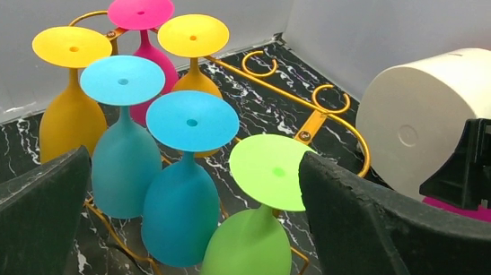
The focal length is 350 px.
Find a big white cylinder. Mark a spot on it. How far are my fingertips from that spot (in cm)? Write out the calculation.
Where the fingertips would meet: pixel (192, 156), depth: about 14.9 cm
Big white cylinder: pixel (416, 107), depth: about 56.6 cm
Ahead = object depth - fingertip depth = 56.6 - 14.9 = 41.7 cm
Right of the fingertips: about 35.8 cm
Down from the fingertips: about -2.6 cm
Total distance = sqrt(ahead^2 + right^2 + down^2) = sqrt(41.7^2 + 35.8^2 + (-2.6)^2) = 55.0 cm
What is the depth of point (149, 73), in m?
0.327
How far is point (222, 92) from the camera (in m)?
0.849
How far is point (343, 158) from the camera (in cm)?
72.2
